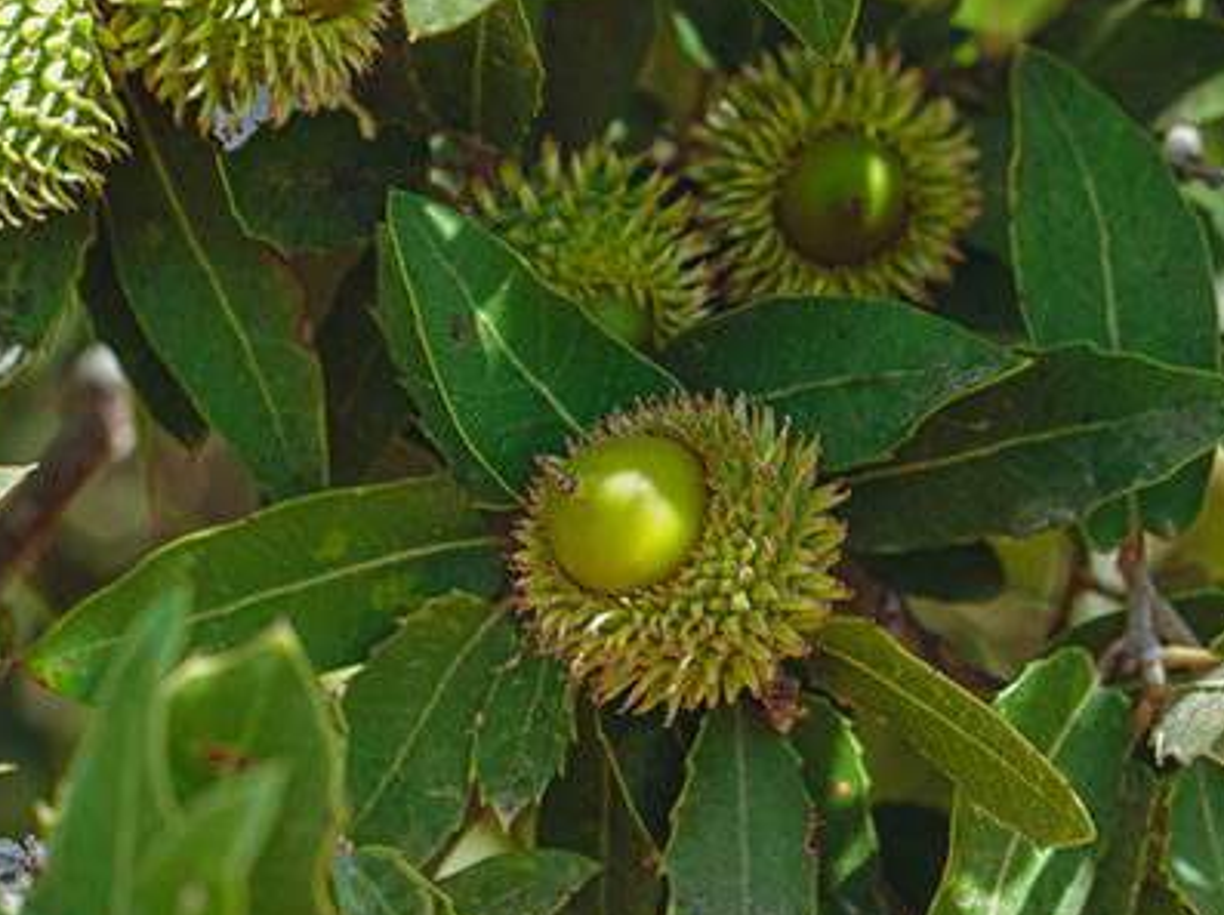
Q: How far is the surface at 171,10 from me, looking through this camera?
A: Close to 232 mm.
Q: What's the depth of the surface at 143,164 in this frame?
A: The camera is 249 mm from the surface at 143,164.
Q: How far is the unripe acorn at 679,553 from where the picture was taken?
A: Roughly 219 mm from the viewpoint.
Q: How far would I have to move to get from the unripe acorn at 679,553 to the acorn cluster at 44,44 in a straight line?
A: They're about 72 mm apart.
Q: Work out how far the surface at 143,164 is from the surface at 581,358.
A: Around 49 mm.
